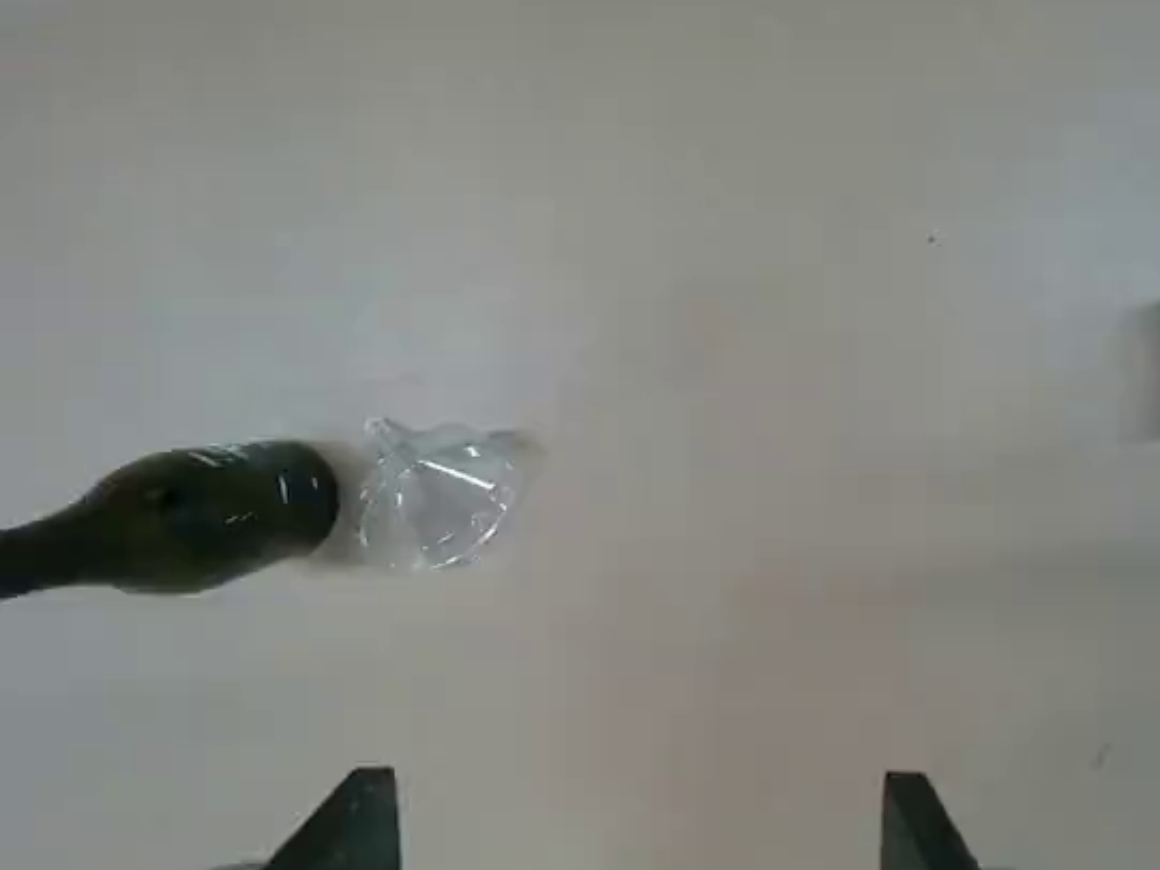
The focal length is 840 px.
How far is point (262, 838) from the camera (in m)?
0.644
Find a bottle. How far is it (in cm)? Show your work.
Position in the image: (183, 519)
Edge pixels: (160, 452), (174, 592)
Apparent span = √((174 − 160)² + (592 − 452)²) = 141 px
Real span ≈ 8.3 cm
Depth = focal length × real span / apparent span = 840 × 8.3 / 141 = 49.4 cm
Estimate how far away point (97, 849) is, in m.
0.650
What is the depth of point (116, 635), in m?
0.627
